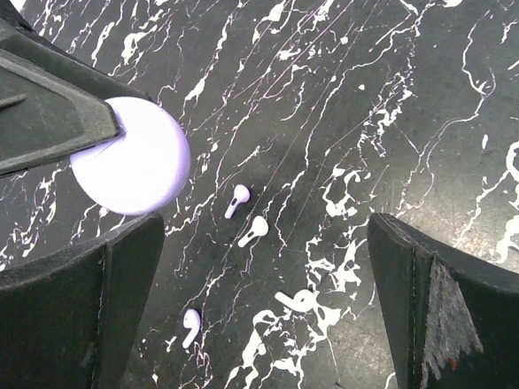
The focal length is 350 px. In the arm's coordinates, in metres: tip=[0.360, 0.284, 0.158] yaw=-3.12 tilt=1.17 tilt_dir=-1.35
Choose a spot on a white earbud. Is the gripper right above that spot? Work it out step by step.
White earbud: pixel (241, 196)
Going straight down, the gripper lands at: (343, 241)
Gap right in the image ≈ -0.085 m
Gap up in the image ≈ 0.041 m
Image right, in the arm's axes = (cos(yaw), sin(yaw)) = (cos(-3.12), sin(-3.12)) = (-1.000, -0.022)
Image up, in the arm's axes = (-sin(yaw), cos(yaw)) = (0.022, -1.000)
Move = gap right * image right + gap up * image up = -0.085 * (-1.000, -0.022) + 0.041 * (0.022, -1.000) = (0.086, -0.039) m
New position = tip + move = (0.360, 0.284) + (0.086, -0.039) = (0.446, 0.245) m
Distance to move = sqrt(0.086^2 + (-0.039)^2) = 0.094 m
Lined up (within 0.02 m)? 0.094 >= 0.02, so no
